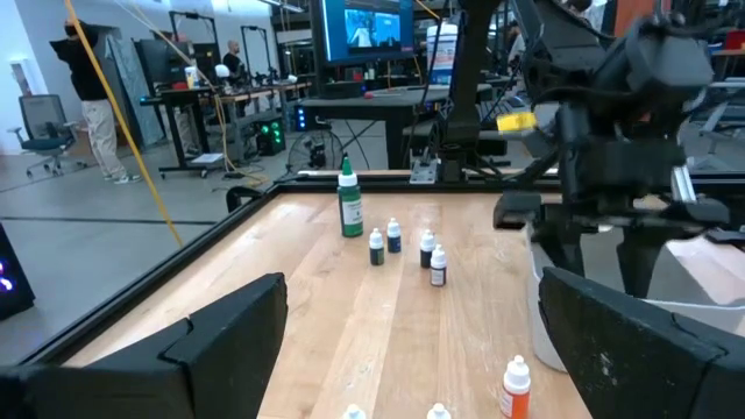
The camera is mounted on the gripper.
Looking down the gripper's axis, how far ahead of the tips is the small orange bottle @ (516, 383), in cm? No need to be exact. 11 centimeters ahead.
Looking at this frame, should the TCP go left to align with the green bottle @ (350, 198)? yes
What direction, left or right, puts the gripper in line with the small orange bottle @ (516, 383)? It's right for the small orange bottle @ (516, 383).
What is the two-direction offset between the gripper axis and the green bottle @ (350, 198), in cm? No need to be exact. The gripper should go 5 centimeters to the left and 11 centimeters down.
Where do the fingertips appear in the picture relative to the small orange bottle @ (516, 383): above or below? The fingertips appear above the small orange bottle @ (516, 383) in the picture.
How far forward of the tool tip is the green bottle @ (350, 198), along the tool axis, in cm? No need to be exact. 43 centimeters in the pointing direction.
